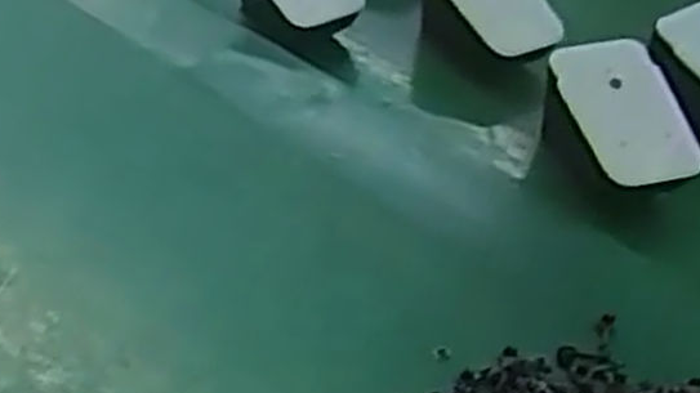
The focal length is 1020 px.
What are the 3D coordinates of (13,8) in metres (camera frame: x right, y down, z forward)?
(-0.167, -0.094, 0.500)

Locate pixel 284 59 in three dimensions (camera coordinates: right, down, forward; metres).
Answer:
(-0.030, -0.062, 0.464)

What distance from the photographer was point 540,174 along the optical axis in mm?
436

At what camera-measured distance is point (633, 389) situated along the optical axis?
0.33 m

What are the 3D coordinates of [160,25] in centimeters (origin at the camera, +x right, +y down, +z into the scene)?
(-9.5, -8.6, 50.9)

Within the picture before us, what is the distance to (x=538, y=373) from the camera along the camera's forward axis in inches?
13.19

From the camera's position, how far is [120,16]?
1.698 feet

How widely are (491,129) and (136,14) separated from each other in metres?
0.19

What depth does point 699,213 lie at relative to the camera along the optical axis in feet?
1.34

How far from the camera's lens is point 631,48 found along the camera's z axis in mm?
407

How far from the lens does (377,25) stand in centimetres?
51.4

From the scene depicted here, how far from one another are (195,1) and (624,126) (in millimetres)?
213

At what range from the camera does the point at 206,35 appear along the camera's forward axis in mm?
489

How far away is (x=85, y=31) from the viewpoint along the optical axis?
19.33 inches

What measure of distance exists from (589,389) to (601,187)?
0.12m

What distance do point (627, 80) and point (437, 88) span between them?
0.11 m
